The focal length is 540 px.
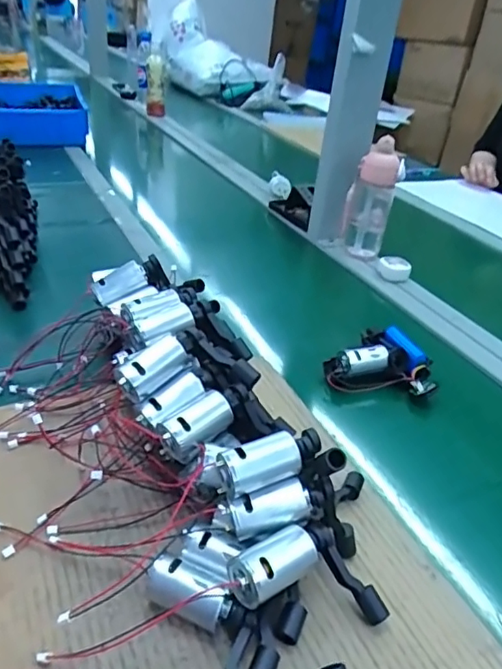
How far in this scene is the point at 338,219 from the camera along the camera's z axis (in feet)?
3.35

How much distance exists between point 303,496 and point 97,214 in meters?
0.84

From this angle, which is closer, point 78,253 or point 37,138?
point 78,253

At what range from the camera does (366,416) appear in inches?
44.51

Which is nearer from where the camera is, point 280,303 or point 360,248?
point 360,248

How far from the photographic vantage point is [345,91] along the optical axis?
91.8cm

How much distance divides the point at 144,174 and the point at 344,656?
218.2 centimetres

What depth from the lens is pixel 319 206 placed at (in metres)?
1.03

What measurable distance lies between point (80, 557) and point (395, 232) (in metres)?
1.85

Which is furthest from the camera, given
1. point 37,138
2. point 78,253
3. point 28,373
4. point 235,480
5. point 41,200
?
point 37,138

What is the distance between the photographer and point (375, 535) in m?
0.47

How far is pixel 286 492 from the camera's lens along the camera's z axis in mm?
412

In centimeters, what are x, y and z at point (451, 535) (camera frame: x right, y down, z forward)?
(38.4, 38.5, 103.0)

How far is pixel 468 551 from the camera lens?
3.263ft

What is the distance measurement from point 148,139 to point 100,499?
1.90 meters

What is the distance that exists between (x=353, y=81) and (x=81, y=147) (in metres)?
0.90

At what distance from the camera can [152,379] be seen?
1.510 feet

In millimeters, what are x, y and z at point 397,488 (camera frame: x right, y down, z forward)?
(294, 309, 1078)

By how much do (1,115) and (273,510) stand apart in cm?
137.3

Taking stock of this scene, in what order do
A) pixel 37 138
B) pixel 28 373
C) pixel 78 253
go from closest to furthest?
pixel 28 373 < pixel 78 253 < pixel 37 138

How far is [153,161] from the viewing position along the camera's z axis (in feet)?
7.41

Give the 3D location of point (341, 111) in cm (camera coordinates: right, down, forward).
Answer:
(15.8, -38.9, 94.0)

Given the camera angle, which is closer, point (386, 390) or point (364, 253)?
point (386, 390)
